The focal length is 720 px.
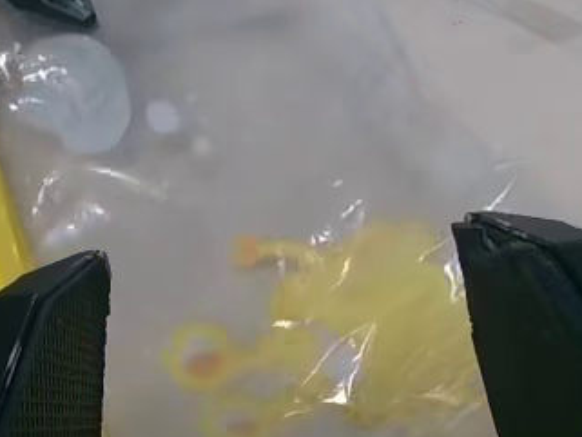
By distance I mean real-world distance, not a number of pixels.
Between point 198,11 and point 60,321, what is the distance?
0.26 metres

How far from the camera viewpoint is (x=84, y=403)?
8.6 cm

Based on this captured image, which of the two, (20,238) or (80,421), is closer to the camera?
(80,421)

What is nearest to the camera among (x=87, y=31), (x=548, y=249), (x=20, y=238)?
(x=548, y=249)

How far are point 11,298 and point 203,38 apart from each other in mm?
244

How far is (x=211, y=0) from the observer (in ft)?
1.08

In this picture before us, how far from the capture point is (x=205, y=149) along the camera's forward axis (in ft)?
0.85

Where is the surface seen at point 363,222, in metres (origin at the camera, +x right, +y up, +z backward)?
(0.024, -0.001, -0.243)

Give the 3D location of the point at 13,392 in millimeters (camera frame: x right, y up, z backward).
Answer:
(-25, -16, -64)

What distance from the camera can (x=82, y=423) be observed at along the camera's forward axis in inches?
3.31

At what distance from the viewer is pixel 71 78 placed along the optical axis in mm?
273

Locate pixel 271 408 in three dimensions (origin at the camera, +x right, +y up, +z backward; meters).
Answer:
(-0.006, -0.050, -0.192)

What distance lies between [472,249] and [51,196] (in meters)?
0.17

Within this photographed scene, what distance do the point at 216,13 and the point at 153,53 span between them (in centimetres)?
4.3

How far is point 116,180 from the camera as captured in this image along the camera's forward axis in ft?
0.79

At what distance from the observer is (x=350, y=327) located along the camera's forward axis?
21.4cm

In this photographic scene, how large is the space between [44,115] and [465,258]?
7.78 inches

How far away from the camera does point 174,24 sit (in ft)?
1.02

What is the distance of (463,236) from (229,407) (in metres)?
0.11

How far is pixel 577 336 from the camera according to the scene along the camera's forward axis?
0.231 feet

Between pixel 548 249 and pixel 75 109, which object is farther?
pixel 75 109

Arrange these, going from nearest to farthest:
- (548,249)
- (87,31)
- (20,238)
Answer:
(548,249)
(20,238)
(87,31)
